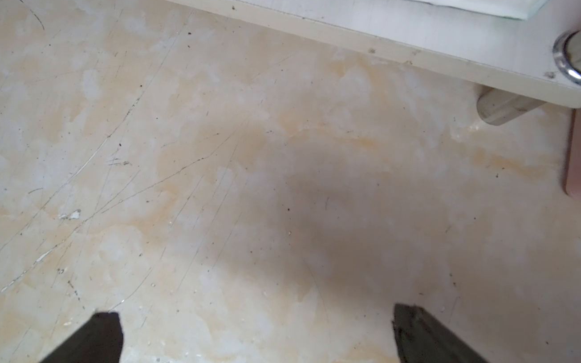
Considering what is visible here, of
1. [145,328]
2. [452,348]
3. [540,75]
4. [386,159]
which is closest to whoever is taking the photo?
[452,348]

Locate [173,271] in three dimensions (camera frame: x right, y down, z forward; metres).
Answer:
(-0.080, 0.057, 0.198)

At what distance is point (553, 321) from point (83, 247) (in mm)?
312

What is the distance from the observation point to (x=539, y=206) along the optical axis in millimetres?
228

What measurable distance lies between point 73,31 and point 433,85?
290 millimetres

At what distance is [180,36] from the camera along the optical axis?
22.8cm

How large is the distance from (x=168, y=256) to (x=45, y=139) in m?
0.13

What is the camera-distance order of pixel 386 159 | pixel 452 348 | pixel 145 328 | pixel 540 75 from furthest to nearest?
1. pixel 386 159
2. pixel 145 328
3. pixel 540 75
4. pixel 452 348

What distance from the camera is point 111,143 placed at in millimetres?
209

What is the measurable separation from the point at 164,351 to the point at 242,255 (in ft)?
0.25

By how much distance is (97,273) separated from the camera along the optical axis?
0.633 feet

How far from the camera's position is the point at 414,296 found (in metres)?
0.21

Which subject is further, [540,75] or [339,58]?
[339,58]

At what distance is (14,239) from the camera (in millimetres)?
191

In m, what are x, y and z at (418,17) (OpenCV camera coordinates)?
(0.069, -0.084, 0.169)

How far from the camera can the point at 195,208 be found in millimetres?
207

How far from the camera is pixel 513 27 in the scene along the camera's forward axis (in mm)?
173

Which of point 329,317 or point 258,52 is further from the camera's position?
point 258,52

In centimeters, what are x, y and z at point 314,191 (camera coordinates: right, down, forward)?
(1.6, 0.6, 21.7)

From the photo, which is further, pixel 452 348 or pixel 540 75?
pixel 540 75

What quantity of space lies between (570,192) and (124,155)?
1.025 ft

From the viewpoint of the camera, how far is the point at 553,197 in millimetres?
230

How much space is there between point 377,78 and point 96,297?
0.25 m
